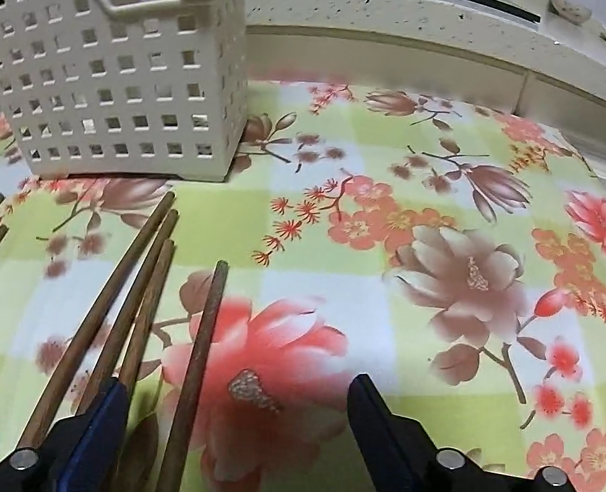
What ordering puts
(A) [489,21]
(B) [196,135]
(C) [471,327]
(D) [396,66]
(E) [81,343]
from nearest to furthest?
(E) [81,343] < (C) [471,327] < (B) [196,135] < (A) [489,21] < (D) [396,66]

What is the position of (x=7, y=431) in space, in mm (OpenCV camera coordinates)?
(-116, 73, 104)

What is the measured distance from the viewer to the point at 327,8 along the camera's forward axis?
0.256 m

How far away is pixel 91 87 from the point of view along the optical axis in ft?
0.545

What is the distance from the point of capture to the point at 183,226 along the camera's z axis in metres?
0.189

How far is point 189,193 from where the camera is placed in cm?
20.8

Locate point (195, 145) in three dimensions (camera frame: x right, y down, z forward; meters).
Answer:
(-0.056, -0.055, 0.195)

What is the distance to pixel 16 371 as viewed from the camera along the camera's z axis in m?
0.123

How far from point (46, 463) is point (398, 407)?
119 mm

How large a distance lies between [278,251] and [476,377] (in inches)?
4.23

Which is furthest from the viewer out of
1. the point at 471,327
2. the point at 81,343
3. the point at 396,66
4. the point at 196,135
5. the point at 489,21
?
the point at 396,66

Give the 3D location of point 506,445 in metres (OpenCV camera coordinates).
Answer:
(0.086, 0.075, 0.122)

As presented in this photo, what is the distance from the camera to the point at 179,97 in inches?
6.83

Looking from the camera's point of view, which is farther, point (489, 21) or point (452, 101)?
point (452, 101)

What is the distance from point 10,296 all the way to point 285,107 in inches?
9.14

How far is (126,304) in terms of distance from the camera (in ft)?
0.486

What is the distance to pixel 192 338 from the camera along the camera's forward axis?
5.73 inches

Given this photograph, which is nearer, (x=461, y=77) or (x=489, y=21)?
(x=489, y=21)

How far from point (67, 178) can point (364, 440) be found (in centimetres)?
23.5

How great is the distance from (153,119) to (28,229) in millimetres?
100

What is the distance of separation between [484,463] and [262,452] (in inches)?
3.40

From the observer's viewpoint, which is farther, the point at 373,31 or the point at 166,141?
the point at 373,31

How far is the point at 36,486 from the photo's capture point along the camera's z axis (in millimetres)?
52
